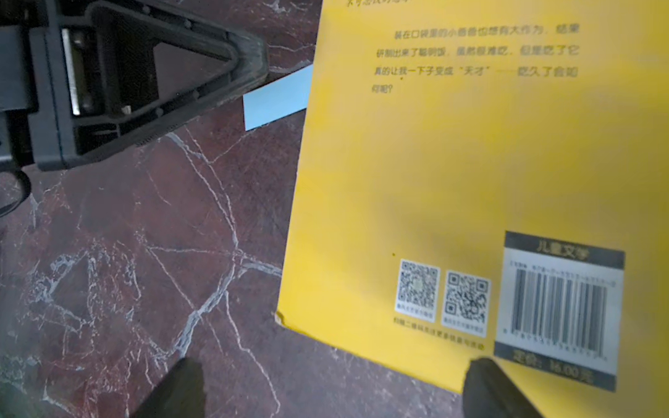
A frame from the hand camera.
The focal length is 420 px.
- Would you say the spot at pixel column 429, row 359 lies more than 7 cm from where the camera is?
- yes
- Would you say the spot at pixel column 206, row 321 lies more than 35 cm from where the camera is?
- no
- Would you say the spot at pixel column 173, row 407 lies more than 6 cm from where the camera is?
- yes
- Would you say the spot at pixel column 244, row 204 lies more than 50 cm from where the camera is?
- no
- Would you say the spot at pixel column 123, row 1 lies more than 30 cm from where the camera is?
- no
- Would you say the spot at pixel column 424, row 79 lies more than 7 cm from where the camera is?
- yes
